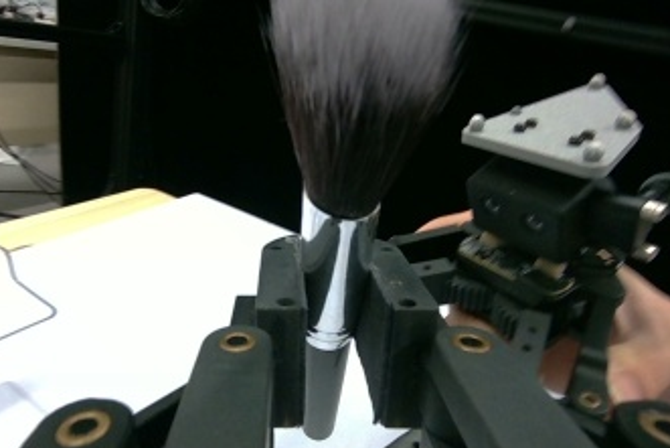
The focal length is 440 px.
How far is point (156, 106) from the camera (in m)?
1.303
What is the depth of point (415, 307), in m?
0.075
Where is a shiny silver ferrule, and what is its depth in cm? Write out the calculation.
Position in the image: (337, 240)
Opposite edges: (304, 270), (366, 280)
Apparent span = sqrt((366 - 304)^2 + (280 - 270)^2) = 63 px
Physical span: about 1.3 cm
Depth = focal length * physical span / apparent span = 440 * 1.3 / 63 = 9.1 cm
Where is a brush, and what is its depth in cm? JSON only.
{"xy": [365, 51], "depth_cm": 6.2}
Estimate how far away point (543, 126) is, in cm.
17.4
